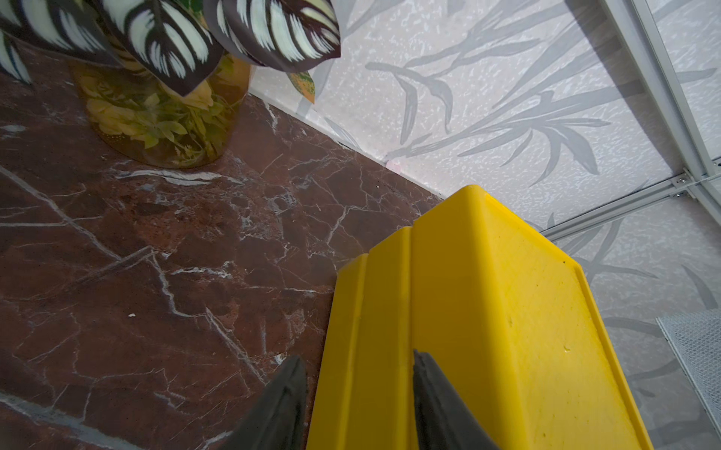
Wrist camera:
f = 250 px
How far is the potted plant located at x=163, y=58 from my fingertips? 17.3 cm
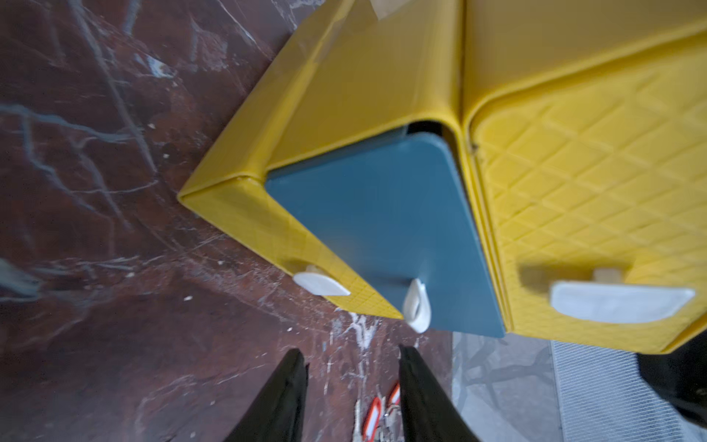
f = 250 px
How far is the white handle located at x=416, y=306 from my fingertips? 4.6 cm
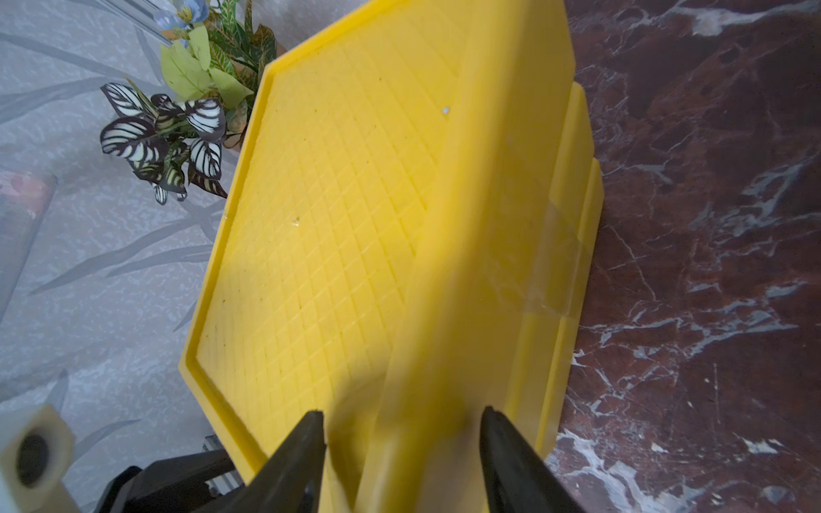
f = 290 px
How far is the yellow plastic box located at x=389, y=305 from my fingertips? 3.7 cm
